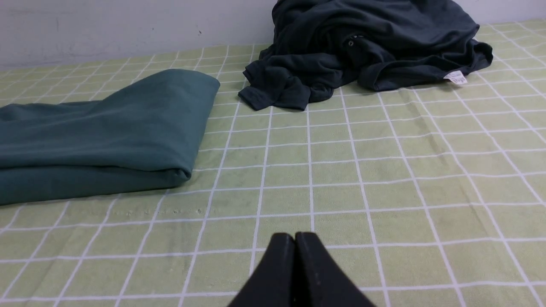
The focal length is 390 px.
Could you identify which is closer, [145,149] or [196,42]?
[145,149]

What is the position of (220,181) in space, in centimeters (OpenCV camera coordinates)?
(-5.9, 2.0, 37.3)

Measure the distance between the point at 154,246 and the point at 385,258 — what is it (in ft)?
0.585

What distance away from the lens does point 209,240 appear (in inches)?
12.19

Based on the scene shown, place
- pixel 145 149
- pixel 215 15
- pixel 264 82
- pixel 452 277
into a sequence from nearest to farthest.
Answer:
pixel 452 277, pixel 145 149, pixel 264 82, pixel 215 15

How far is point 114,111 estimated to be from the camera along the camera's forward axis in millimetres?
449

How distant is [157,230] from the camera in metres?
0.324

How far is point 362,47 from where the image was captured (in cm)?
48.5

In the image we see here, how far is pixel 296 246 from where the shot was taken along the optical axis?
103mm

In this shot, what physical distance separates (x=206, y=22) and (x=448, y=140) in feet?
1.627

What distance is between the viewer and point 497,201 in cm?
30.9

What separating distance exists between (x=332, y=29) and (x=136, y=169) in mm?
293

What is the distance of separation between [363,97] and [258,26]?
31.2 centimetres

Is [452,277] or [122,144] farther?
[122,144]

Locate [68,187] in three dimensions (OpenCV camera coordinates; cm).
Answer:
(-20.0, 2.6, 36.7)

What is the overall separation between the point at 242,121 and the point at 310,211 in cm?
18.4

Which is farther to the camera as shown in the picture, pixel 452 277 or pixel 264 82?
pixel 264 82

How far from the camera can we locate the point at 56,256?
309 mm

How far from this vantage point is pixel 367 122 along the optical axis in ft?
1.417

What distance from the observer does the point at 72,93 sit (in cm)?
60.3

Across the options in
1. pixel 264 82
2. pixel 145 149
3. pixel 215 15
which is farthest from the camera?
pixel 215 15

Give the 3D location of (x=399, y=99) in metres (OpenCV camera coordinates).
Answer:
(0.142, -0.074, 0.464)

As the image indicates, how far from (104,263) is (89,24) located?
58.4 centimetres
